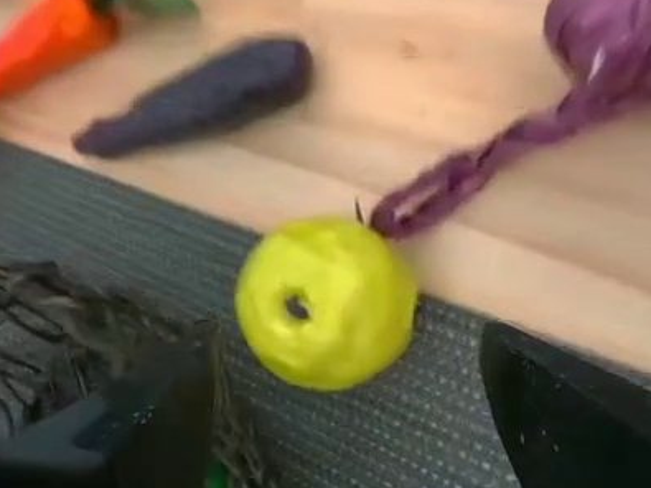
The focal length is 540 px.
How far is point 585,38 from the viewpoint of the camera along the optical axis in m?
0.178

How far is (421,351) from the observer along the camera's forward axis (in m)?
0.249

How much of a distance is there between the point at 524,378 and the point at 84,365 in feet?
1.016

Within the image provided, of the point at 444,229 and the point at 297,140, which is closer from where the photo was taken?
the point at 444,229

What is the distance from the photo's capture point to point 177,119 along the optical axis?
0.276 metres

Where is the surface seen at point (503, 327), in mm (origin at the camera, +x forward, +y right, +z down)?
(104, 34, 16)

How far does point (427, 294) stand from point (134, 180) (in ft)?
0.638

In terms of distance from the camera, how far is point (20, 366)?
362mm

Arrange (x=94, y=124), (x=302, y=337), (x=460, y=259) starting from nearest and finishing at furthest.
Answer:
(x=302, y=337)
(x=460, y=259)
(x=94, y=124)

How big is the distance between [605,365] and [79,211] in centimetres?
31.2

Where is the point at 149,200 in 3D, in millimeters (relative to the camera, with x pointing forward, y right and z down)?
(323, -107, -27)

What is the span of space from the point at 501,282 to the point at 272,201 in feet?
0.412

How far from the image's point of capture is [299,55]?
25.2 centimetres

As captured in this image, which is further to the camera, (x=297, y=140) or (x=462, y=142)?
(x=297, y=140)

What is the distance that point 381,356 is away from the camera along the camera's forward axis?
211mm

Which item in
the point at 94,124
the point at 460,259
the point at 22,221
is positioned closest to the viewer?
the point at 460,259

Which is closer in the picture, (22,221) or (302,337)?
(302,337)

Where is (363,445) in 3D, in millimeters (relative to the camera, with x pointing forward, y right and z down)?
(256, 18, 97)

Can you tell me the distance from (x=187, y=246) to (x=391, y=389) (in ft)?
0.467

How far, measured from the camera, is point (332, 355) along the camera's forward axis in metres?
0.204

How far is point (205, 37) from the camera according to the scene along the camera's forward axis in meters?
0.313

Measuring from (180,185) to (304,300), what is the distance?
0.144m

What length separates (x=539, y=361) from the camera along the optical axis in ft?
0.285
